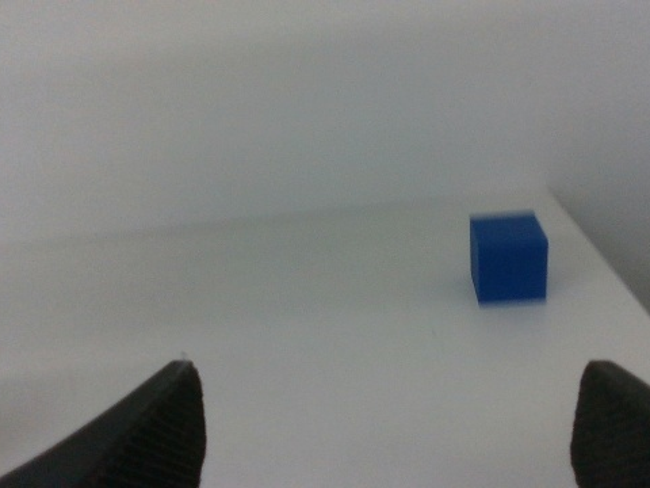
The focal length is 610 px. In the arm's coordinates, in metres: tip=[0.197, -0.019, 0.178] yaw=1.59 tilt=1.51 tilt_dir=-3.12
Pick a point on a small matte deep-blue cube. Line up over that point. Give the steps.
Small matte deep-blue cube: at (508, 258)
Where the gripper would land: below the image
Gap right in the image: about 0.092 m
Gap up in the image: about 0.307 m
Image right, in the arm's axes = (cos(yaw), sin(yaw)) = (cos(1.59), sin(1.59)) = (-0.019, 1.000)
Image up, in the arm's axes = (-sin(yaw), cos(yaw)) = (-1.000, -0.019)
Move = gap right * image right + gap up * image up = 0.092 * (-0.019, 1.000) + 0.307 * (-1.000, -0.019) = (-0.309, 0.086) m
Target = tip + move = (0.197, -0.019) + (-0.309, 0.086) = (-0.112, 0.067) m
Length of the move = sqrt((-0.309)^2 + 0.086^2) = 0.321 m
Lined up already (within 0.02 m)? 0.321 >= 0.02, so no
